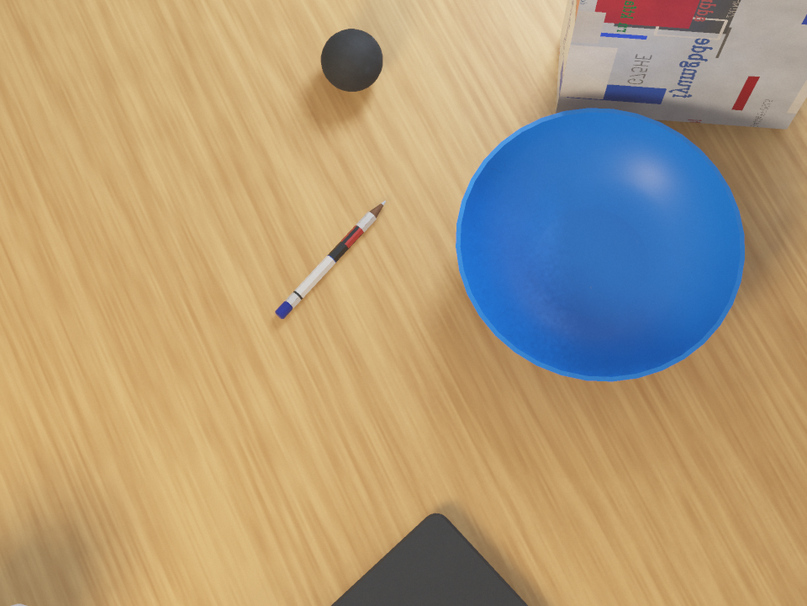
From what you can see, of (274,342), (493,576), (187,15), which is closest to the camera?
(493,576)

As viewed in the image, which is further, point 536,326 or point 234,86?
point 234,86

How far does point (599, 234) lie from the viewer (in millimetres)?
931

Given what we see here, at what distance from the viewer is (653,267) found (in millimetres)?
923

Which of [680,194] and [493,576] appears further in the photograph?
[680,194]

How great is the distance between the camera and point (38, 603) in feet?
2.859

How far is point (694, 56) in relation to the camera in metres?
0.863

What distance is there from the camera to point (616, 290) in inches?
36.19

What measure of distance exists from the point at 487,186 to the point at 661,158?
0.118m

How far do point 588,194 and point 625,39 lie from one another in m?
0.125

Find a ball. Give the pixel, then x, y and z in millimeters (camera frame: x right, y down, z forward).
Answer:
(351, 60), at (-35, -163, 929)

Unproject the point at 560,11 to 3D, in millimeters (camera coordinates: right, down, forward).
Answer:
(111, -207, 982)

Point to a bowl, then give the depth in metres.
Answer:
[600, 244], 0.929 metres

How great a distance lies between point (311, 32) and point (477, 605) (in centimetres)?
41.4

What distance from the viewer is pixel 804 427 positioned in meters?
0.896

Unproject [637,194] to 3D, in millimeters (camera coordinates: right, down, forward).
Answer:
(158, -73, 933)

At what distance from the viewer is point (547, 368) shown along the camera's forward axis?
0.859 meters

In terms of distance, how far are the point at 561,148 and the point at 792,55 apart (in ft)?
0.528

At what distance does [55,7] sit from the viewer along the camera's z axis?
98.9cm
